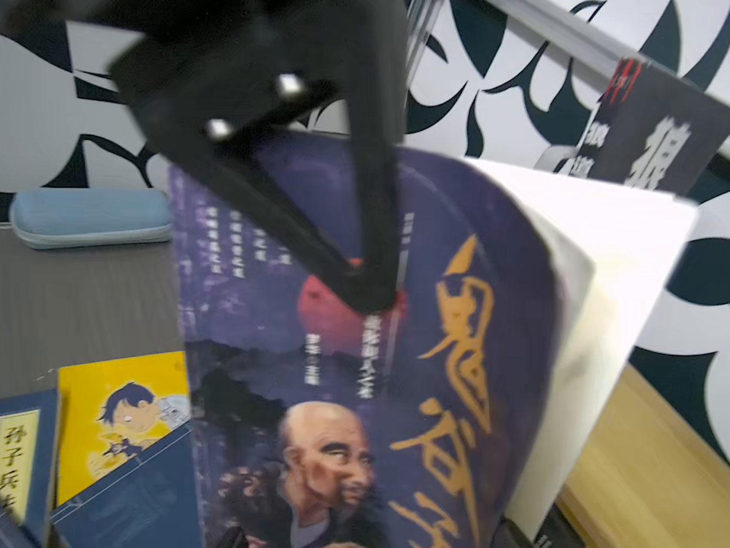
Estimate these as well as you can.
Across the image, toward the yellow book @ <123, 398>, which way does the purple gold-calligraphy book @ <436, 370> need to go? Left or right?
left
Does the calligraphy book @ <4, 432> appear to the left or to the right of the purple gold-calligraphy book @ <436, 370> in the frame?
left
With the camera as the reference point, is the purple gold-calligraphy book @ <436, 370> closer or farther than the calligraphy book @ <4, 432>?
closer
